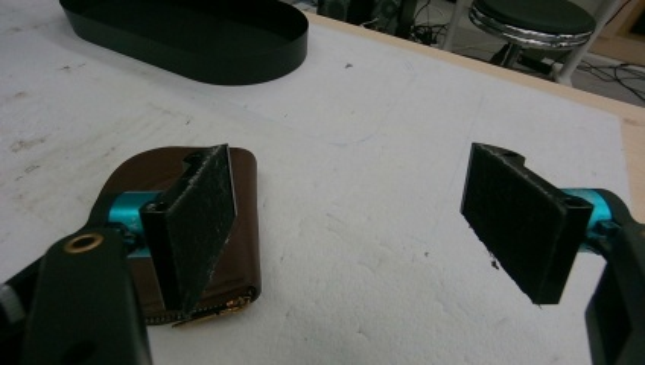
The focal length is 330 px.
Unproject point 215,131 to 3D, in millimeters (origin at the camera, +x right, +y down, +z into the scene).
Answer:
(-87, -41, 268)

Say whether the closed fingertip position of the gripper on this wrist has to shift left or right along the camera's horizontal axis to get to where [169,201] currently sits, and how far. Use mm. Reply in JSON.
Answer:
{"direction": "left", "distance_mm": 44}

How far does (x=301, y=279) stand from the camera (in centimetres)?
18.5

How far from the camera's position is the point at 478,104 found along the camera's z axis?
32.1 cm

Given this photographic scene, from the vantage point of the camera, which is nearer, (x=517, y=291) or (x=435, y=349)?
(x=435, y=349)

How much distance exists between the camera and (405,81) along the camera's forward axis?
1.127 ft

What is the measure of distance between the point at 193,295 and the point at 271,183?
0.510 ft

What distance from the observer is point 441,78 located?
0.352m

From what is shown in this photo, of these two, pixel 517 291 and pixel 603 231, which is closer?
pixel 603 231

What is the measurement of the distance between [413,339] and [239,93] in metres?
0.249

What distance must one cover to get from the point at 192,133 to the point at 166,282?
0.698 ft

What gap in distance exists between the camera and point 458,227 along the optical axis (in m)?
0.216

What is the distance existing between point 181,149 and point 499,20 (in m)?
0.961

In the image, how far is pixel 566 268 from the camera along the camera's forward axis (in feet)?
0.251

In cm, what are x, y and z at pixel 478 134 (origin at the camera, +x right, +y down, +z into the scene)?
(13.6, -4.1, 28.8)

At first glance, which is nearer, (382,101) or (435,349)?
(435,349)

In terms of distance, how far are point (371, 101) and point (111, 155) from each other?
22.1cm

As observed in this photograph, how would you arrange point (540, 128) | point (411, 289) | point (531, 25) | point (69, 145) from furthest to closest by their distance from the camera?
point (531, 25), point (540, 128), point (69, 145), point (411, 289)

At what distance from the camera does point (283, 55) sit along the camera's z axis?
32.1 centimetres

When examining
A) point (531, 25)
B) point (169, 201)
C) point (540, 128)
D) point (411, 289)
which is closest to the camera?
point (169, 201)

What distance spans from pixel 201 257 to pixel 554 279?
0.283 ft

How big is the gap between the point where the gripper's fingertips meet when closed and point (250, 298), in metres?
0.084

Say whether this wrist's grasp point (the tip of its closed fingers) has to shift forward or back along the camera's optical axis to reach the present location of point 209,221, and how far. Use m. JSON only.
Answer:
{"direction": "back", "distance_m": 0.022}

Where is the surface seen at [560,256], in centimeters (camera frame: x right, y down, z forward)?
(5.5, 1.7, 7.5)

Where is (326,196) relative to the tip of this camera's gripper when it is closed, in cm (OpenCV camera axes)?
(-0.6, 0.4, 11.5)

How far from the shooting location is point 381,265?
0.193 meters

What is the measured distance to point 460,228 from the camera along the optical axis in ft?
0.707
